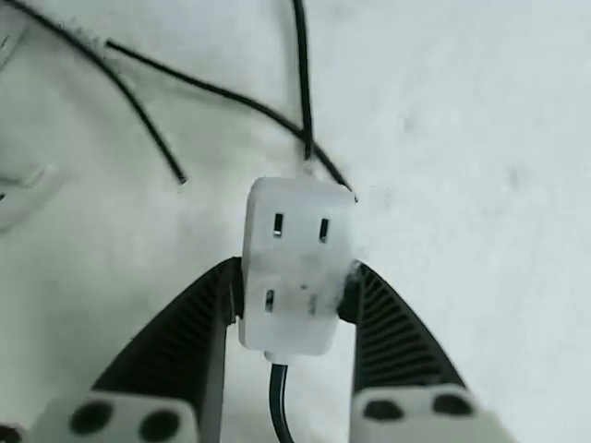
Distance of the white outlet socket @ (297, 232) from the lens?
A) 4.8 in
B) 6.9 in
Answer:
A
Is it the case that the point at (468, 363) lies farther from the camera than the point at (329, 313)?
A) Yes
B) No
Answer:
A
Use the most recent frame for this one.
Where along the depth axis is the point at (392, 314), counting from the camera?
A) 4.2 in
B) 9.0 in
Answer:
A
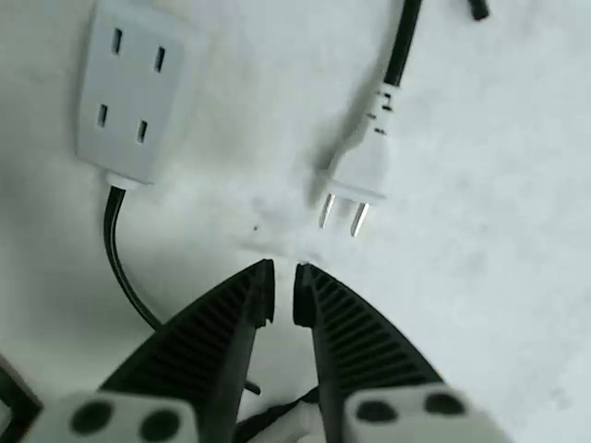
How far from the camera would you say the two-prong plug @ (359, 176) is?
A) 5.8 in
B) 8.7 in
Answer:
A
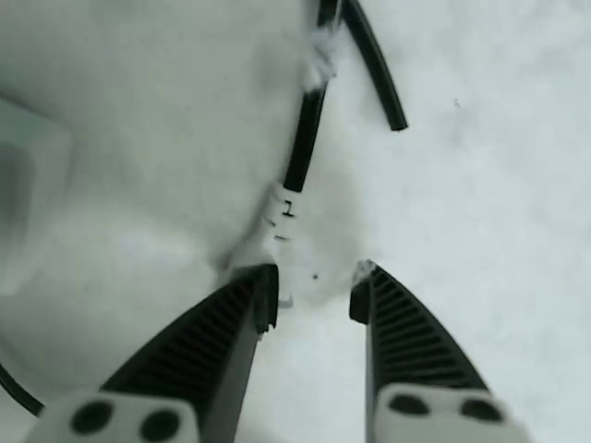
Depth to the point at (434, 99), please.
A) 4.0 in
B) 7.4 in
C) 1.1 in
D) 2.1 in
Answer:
A
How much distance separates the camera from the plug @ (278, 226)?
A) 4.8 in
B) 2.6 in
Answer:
A
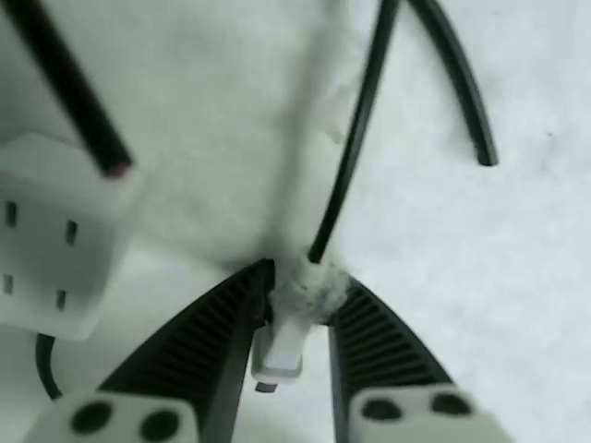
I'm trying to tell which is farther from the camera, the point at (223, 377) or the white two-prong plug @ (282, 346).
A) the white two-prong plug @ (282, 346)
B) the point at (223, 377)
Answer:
A
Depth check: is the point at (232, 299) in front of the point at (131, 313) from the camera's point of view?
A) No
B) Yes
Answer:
B
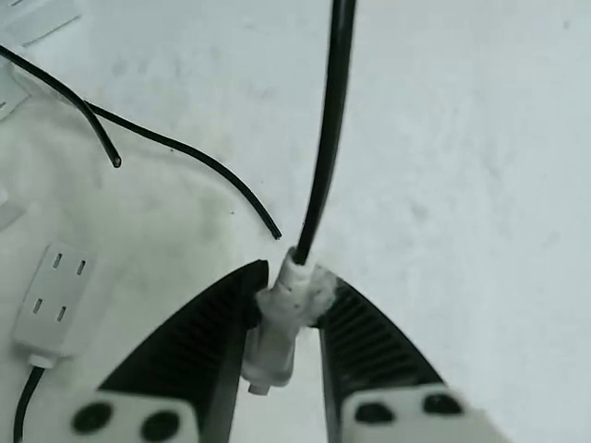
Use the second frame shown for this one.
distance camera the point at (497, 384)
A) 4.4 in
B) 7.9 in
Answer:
B
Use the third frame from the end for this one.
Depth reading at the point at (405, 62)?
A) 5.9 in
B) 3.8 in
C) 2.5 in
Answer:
B
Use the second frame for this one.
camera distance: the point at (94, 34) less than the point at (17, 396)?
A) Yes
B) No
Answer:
A
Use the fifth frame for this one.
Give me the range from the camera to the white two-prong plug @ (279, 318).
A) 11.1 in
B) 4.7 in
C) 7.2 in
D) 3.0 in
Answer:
B
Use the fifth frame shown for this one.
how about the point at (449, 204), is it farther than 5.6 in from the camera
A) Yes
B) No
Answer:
A
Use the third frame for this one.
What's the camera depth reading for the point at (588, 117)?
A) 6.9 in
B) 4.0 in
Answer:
B
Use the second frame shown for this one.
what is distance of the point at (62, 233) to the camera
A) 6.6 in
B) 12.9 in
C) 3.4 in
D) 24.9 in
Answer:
A
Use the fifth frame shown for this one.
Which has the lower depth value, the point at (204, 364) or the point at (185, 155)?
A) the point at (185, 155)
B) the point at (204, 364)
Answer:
B
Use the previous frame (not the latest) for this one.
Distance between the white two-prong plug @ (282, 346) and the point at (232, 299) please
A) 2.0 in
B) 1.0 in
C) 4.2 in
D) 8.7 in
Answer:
B
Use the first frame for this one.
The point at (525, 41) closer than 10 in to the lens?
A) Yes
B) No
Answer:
A
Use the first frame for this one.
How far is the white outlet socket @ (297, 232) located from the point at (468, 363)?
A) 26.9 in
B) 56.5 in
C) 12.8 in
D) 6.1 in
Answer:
D
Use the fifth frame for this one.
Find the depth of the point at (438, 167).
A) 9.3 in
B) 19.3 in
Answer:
A
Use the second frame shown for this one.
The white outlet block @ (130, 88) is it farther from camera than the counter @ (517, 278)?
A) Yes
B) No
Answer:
B
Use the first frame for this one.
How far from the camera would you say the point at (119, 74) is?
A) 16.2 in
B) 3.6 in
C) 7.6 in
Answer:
C
